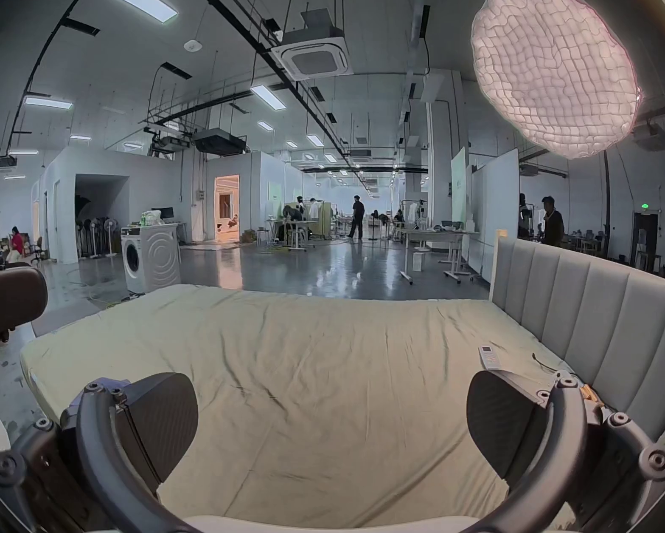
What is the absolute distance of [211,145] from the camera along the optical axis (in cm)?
632.6

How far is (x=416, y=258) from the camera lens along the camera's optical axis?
3884 mm

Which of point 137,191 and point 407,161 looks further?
point 407,161

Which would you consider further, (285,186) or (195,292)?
(285,186)

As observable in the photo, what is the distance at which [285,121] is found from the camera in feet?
24.314

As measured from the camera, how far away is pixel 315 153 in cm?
783.8

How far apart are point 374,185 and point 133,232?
705.2 cm

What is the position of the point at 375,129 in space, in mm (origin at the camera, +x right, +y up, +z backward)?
(1581, 5012, -7833)

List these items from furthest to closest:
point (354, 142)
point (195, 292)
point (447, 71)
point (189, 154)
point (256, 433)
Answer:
point (354, 142), point (189, 154), point (447, 71), point (195, 292), point (256, 433)

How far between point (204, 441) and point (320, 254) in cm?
527.4

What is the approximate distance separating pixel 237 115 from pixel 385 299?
8326mm

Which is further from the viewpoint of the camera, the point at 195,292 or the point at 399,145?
the point at 399,145

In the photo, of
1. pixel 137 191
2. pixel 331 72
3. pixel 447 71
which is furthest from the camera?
pixel 137 191

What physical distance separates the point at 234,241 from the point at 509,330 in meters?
7.939

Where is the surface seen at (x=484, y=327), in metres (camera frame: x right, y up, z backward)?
(0.621, -0.253, -0.847)

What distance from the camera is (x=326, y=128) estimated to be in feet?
24.179

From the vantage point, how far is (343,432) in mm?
426

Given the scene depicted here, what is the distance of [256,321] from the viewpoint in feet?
3.110

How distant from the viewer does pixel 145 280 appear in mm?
2243

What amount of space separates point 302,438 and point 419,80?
26.469ft

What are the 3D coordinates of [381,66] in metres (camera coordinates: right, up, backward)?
(1.355, 5.485, -5.042)

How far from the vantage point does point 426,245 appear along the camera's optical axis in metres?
6.710

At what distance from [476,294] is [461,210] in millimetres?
1666
